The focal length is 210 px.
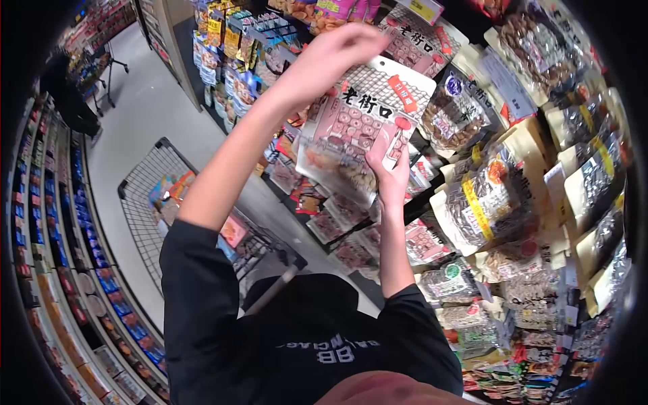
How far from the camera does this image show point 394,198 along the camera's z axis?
0.354m

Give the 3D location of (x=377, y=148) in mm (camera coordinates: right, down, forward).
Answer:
(92, -107, 332)

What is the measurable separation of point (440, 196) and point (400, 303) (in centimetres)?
23.7

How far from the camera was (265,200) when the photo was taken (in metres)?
1.414

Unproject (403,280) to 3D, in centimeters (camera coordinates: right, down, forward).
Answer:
(17.0, 14.5, 39.9)

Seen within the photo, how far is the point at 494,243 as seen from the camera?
0.401m

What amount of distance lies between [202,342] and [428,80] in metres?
0.467

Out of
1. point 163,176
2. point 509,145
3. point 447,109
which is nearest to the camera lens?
point 509,145

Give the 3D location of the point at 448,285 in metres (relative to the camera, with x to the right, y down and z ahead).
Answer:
(0.413, 0.244, 0.563)

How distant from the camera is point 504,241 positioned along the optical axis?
356 millimetres

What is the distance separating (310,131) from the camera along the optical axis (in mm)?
357

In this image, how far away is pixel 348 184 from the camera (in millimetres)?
400

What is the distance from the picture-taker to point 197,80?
122.4 centimetres

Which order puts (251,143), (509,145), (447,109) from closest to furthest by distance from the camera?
1. (251,143)
2. (509,145)
3. (447,109)

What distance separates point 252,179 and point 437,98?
4.156ft

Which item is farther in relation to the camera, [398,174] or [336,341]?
[398,174]

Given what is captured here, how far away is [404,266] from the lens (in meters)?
0.398

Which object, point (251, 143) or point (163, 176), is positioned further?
point (163, 176)

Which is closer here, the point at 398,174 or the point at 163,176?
the point at 398,174

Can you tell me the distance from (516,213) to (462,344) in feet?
2.491

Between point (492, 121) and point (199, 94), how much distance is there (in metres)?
1.865

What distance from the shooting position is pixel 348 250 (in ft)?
3.567

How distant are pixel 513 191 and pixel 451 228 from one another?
15.7 cm
